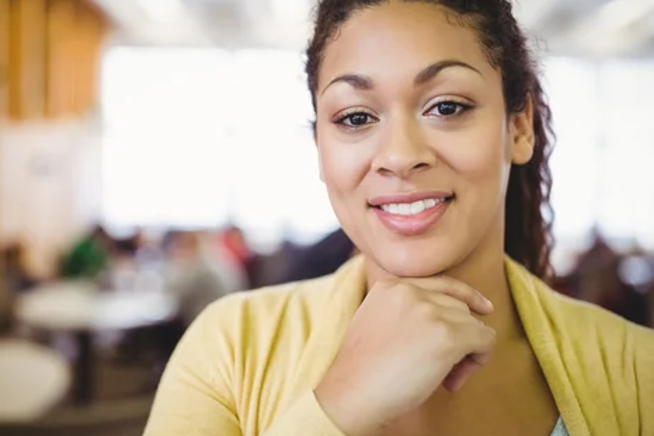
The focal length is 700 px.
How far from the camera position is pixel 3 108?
5272 mm

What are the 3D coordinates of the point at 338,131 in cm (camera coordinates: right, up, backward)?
(1, 8, -63)

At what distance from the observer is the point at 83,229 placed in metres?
4.13

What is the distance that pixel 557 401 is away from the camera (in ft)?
2.22

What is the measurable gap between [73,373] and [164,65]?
3065 millimetres

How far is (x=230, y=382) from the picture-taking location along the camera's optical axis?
2.18 ft

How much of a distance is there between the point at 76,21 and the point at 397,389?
219 cm

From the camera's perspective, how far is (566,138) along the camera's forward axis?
0.73 m

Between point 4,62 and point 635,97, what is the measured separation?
529 centimetres

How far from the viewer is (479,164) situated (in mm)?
615

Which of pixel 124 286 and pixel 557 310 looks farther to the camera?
pixel 124 286

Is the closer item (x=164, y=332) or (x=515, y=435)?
(x=515, y=435)

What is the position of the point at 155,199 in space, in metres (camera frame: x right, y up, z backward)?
(-0.23, 0.02, -0.92)

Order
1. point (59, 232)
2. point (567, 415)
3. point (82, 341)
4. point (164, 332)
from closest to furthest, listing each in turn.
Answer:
point (567, 415)
point (164, 332)
point (82, 341)
point (59, 232)

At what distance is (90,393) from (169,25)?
2.65 metres

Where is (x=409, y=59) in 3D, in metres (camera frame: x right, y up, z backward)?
(0.07, 0.13, -0.60)

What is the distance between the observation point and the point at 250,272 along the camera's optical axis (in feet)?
7.01

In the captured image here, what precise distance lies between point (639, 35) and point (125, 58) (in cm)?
69

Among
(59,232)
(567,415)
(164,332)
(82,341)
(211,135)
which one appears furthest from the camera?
(59,232)

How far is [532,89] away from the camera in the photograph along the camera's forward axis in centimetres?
69

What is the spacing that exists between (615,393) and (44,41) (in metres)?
5.55

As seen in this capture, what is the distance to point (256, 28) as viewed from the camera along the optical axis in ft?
2.71

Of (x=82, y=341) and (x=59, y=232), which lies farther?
(x=59, y=232)
